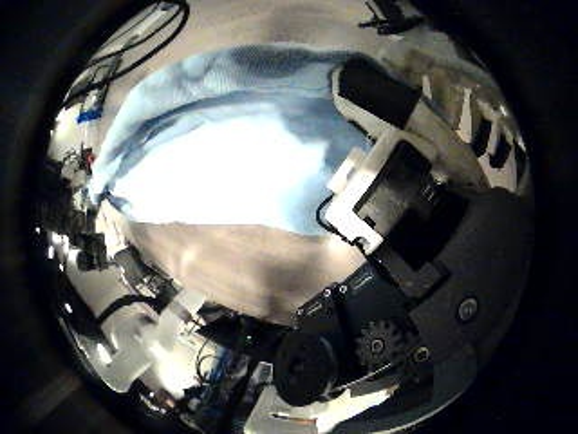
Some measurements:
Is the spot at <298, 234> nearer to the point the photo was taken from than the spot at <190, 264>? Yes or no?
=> yes
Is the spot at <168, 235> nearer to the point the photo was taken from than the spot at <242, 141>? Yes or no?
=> no
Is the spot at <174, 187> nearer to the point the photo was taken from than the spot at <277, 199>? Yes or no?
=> no
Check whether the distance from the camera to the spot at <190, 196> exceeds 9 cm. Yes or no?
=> yes
